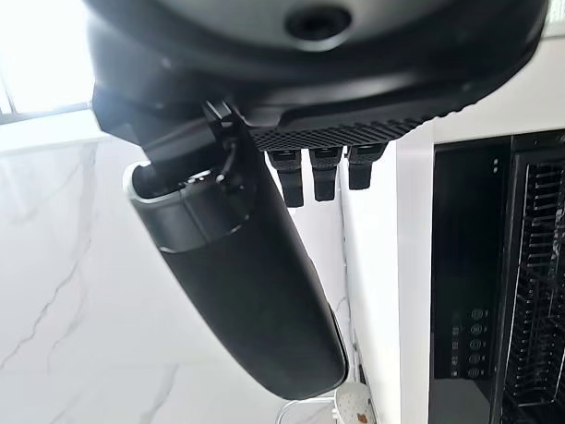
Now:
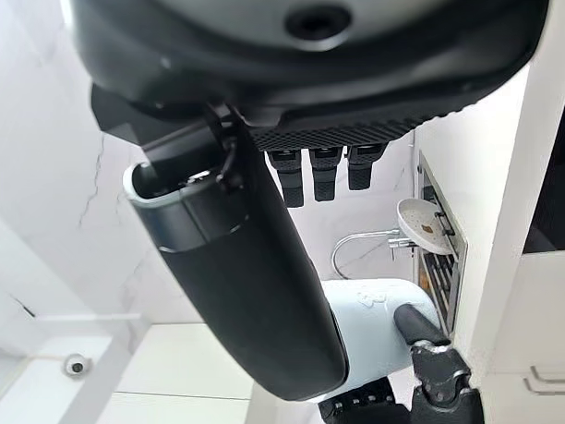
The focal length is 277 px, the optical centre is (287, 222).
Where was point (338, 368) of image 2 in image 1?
on the gripper
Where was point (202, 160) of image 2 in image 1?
on the gripper
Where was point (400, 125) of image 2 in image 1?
on the gripper
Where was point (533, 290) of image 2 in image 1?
out of view
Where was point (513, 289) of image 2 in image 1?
out of view
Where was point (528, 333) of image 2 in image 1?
out of view
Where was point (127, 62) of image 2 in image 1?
on the gripper
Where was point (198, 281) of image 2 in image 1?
on the gripper
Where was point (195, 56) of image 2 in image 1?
on the gripper
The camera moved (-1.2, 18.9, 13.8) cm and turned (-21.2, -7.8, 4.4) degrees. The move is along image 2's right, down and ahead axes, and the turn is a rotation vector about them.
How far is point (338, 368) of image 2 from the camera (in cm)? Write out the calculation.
Same point in image 1: it moves with the camera, so can't triangulate
Depth by eye ≈ 9.5 cm
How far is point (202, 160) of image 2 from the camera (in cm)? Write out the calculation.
Same point in image 1: it moves with the camera, so can't triangulate
Depth by eye ≈ 5.9 cm
